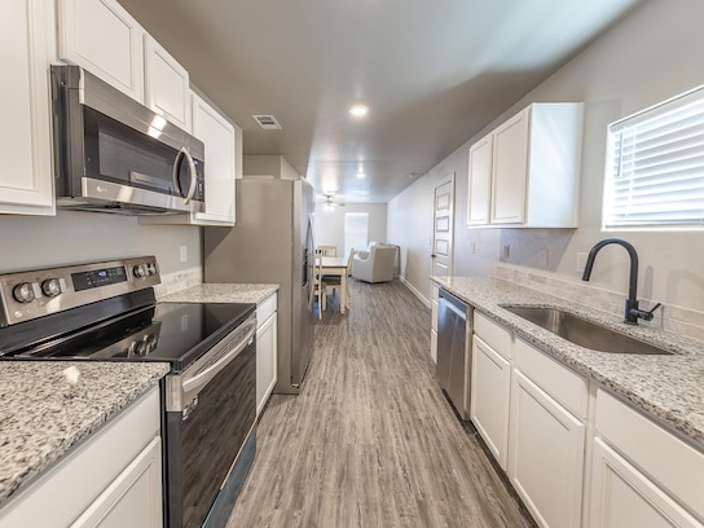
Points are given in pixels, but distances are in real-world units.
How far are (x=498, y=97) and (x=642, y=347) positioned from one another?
2214mm

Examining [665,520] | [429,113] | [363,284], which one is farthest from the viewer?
[363,284]

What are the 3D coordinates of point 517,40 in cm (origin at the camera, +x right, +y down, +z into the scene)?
(97, -131, 202)

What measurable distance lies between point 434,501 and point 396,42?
2.54m

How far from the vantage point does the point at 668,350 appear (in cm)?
134

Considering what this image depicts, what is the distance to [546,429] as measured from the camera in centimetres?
139

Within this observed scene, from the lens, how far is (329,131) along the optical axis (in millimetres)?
3764

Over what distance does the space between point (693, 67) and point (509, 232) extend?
1.68 meters

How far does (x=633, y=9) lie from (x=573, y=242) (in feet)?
4.04

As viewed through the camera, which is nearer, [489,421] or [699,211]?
[699,211]

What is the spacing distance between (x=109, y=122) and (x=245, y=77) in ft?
5.20

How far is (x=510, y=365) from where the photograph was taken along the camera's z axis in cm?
172

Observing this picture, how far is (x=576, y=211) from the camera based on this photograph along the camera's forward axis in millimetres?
2134

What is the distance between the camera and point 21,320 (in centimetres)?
112

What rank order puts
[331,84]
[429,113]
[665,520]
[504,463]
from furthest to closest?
[429,113], [331,84], [504,463], [665,520]

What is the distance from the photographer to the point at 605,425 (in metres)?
1.08

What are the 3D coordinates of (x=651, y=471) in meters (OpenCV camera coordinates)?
(0.78, 0.54, 0.90)

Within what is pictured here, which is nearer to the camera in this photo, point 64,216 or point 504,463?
point 64,216

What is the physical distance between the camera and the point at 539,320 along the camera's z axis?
83.3 inches

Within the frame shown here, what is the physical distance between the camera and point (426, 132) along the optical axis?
3.79m

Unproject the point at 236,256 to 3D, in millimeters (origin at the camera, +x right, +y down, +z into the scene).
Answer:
(-921, -57, 2694)

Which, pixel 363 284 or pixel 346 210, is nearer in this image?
pixel 363 284

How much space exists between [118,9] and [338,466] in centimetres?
237
